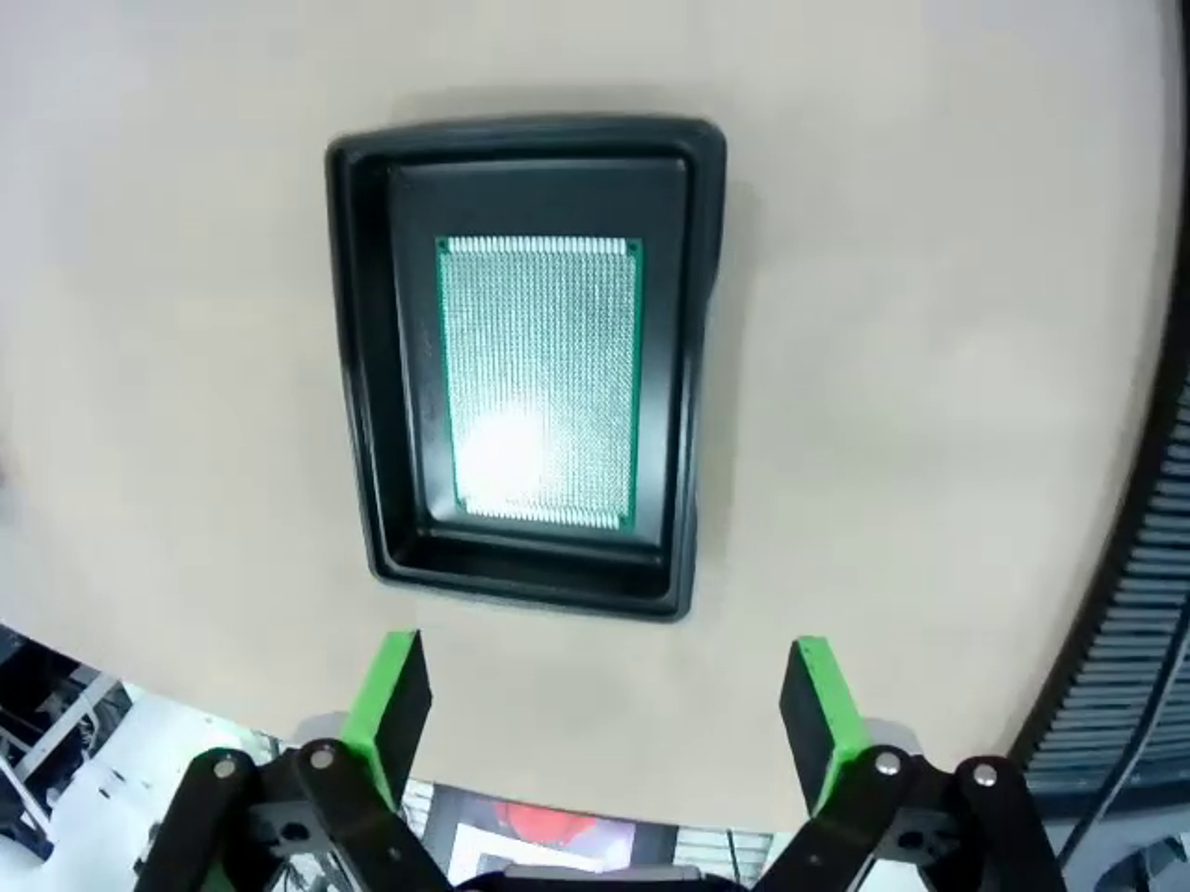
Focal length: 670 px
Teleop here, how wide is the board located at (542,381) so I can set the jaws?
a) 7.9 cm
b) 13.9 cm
a
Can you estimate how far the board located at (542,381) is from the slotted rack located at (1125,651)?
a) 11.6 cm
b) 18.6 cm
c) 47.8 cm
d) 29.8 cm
d
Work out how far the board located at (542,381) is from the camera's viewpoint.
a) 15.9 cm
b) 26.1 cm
b
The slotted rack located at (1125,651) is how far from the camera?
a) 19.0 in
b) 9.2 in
b
